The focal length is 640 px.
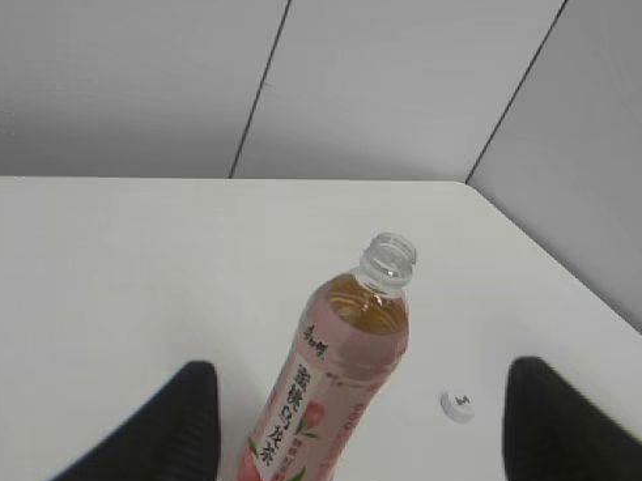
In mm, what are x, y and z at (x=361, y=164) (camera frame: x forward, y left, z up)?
(862, -55, 103)

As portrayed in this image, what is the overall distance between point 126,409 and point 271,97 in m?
0.414

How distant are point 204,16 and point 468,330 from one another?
405 mm

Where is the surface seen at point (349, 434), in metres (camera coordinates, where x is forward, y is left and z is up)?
(0.368, -0.016, -0.109)

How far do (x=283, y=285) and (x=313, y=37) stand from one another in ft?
0.956

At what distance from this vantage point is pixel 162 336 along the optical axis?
1.615 feet

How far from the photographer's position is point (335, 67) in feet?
2.440

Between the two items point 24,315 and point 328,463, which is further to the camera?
point 24,315

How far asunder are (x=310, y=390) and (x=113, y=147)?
0.442 meters

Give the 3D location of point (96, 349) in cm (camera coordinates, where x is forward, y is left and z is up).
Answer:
(46.2, 15.6, -7.6)

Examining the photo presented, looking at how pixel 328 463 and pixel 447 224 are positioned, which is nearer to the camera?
pixel 328 463

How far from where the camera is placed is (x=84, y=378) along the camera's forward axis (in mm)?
440

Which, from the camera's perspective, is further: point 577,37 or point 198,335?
point 577,37

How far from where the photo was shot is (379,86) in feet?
2.592

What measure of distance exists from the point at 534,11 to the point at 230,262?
529mm

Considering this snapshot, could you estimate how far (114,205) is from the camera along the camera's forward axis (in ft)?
1.986

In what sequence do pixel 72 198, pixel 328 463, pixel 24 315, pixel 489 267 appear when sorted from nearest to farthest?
pixel 328 463
pixel 24 315
pixel 72 198
pixel 489 267

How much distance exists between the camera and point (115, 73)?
0.639 metres

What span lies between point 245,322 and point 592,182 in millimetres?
494

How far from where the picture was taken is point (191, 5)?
62.6 cm

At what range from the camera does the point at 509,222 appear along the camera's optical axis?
2.852ft

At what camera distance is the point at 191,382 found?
10.8 cm

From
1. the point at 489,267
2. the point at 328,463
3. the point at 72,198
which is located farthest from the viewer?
the point at 489,267
